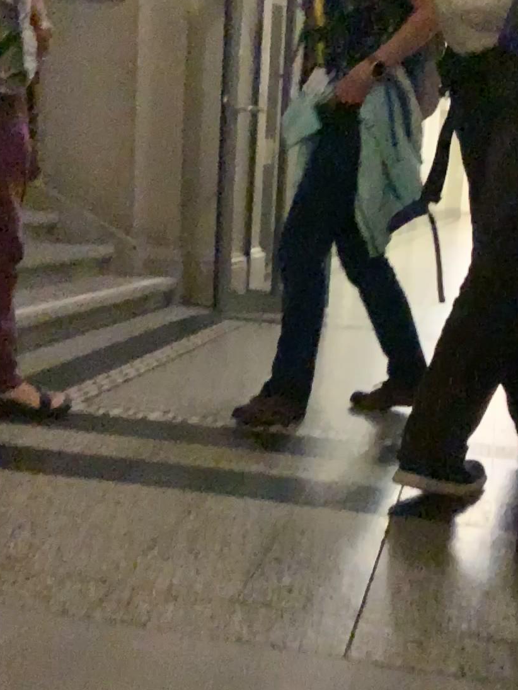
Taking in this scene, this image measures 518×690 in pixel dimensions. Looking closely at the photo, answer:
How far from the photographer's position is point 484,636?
151cm

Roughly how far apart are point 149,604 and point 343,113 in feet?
5.56

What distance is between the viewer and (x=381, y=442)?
2619 millimetres

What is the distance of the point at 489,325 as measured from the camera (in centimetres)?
216

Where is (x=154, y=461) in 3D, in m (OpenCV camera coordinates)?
(-0.25, 0.28, 2.35)

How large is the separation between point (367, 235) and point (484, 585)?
141cm

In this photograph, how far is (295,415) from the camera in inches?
113

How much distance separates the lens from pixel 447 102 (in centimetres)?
268

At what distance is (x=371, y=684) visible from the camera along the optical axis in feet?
4.40

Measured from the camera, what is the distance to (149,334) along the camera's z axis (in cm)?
418

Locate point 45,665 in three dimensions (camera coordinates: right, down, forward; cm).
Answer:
(-29, 44, 135)

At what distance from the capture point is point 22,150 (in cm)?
274

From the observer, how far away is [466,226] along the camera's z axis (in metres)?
2.80

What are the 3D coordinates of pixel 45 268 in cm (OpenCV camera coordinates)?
(-103, -37, 489)

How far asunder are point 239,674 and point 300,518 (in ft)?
2.20
